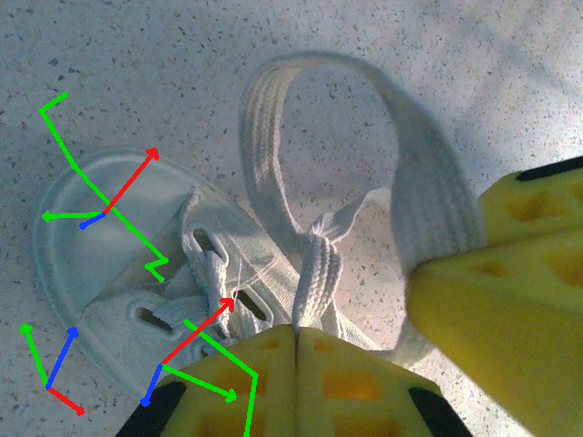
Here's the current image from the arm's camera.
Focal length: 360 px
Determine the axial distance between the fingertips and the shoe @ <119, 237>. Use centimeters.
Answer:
5.3
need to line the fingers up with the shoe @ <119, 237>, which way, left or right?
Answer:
left
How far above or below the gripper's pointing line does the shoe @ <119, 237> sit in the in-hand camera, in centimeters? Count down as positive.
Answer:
-0.2
